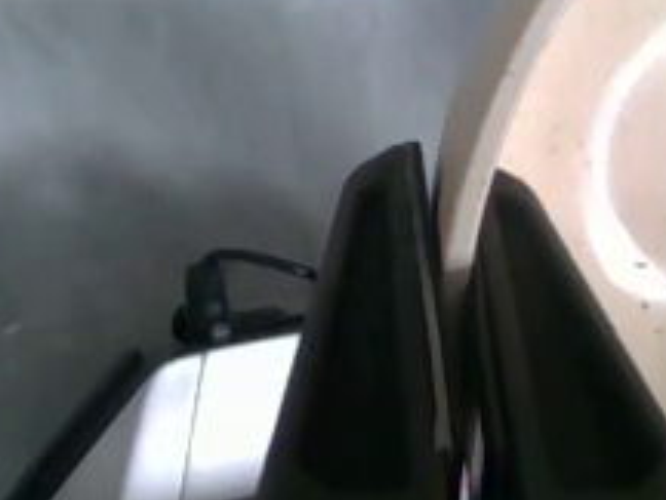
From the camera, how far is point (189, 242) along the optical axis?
782mm

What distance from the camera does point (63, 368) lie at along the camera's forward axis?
2.455ft

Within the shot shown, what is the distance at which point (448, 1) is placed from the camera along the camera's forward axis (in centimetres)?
86.3

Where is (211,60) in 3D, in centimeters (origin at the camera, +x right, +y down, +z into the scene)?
(-9.4, -14.7, 78.0)

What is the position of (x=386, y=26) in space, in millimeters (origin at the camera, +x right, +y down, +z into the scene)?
(46, -188, 838)

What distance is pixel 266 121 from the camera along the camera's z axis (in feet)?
2.63

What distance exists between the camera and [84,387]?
2.483 ft

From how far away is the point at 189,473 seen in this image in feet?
1.79

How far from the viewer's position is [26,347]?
0.74m

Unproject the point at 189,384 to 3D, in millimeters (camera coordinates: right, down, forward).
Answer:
(-77, 72, 547)

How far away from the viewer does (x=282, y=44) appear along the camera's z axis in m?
0.80

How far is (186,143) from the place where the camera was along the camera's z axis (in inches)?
30.57
